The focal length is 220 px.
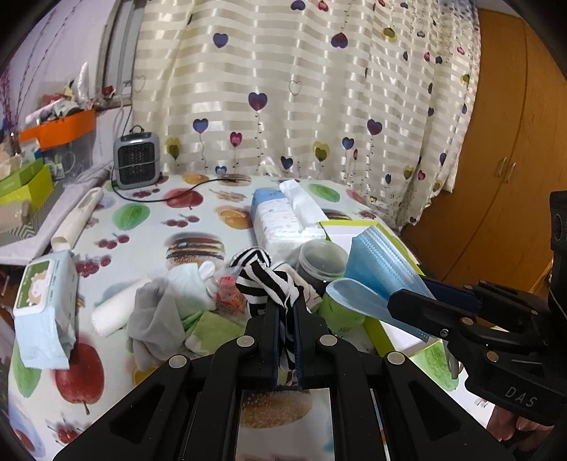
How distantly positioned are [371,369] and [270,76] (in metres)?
0.714

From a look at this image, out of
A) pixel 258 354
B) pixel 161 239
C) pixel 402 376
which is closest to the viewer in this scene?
pixel 402 376

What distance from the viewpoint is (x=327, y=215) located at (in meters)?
0.497

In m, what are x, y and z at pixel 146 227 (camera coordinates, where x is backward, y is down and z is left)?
(-0.338, -0.024, 0.246)

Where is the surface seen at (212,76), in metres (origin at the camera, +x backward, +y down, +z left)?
(-0.465, -0.465, 0.199)

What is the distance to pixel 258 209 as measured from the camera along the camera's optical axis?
345 mm

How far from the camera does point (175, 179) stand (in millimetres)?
505

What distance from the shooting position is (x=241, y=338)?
0.082 meters

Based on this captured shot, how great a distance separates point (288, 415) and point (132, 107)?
731 millimetres

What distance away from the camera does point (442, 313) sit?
0.285ft

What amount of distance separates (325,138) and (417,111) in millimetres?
460

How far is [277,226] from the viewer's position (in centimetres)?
29.8

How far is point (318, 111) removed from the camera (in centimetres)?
63.3

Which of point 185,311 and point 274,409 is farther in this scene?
point 185,311

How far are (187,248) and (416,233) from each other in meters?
1.141

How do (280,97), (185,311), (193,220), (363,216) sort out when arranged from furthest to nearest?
(280,97) → (363,216) → (193,220) → (185,311)

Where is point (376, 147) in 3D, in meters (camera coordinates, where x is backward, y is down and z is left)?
(-0.777, -0.382, -0.381)

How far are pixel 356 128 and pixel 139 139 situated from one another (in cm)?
69.1

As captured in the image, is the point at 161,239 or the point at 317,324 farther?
the point at 161,239

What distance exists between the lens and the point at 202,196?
0.456 meters

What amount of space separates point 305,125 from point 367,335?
652mm

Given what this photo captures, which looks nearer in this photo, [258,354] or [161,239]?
[258,354]

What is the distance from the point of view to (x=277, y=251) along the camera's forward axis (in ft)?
0.989
